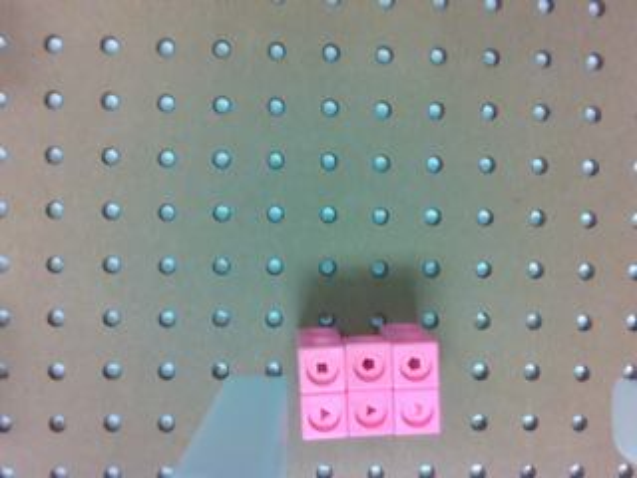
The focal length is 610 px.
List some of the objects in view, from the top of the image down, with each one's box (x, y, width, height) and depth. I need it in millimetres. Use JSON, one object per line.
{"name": "pink plastic block", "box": [380, 323, 60, 67], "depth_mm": 257}
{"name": "pink plastic block", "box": [297, 327, 49, 67], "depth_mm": 254}
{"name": "pink plastic block", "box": [342, 335, 50, 55], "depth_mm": 260}
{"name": "pink plastic block", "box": [348, 388, 46, 48], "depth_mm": 258}
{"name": "pink plastic block", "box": [394, 388, 48, 48], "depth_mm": 261}
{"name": "pink plastic block", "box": [301, 392, 47, 48], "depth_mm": 257}

